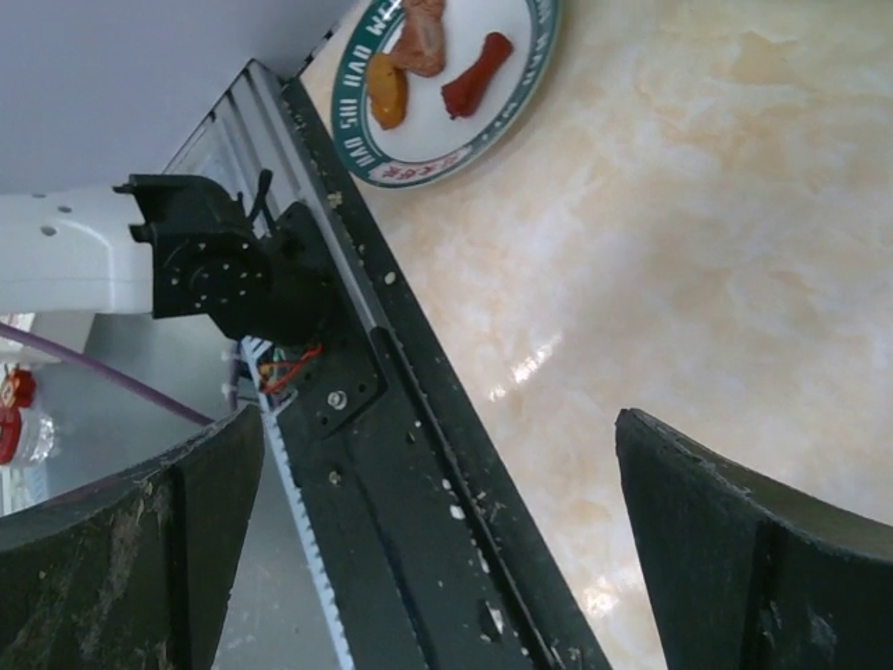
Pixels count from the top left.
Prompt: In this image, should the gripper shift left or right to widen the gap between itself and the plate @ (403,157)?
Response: right

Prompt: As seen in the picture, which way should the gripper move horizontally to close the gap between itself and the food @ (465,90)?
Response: right

